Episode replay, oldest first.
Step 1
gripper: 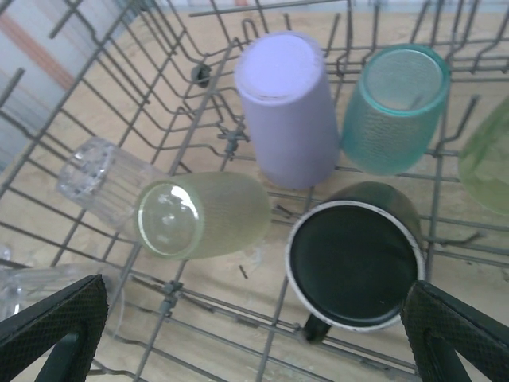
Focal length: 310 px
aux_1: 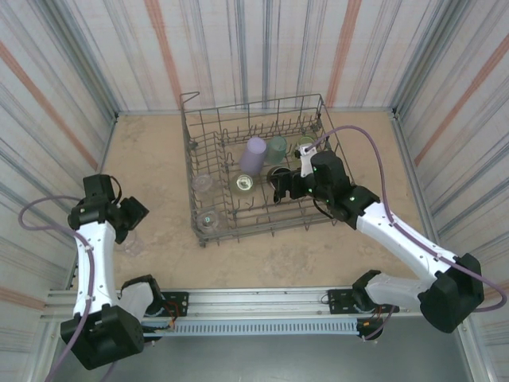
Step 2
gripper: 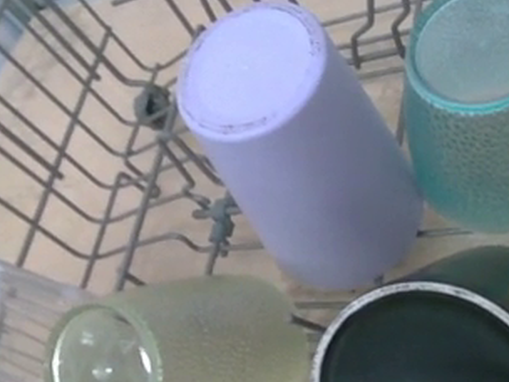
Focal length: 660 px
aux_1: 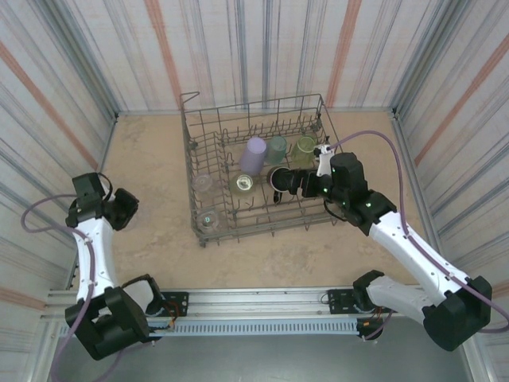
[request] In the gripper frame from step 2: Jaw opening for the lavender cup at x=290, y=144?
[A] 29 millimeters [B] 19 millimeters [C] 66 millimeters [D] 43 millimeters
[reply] C
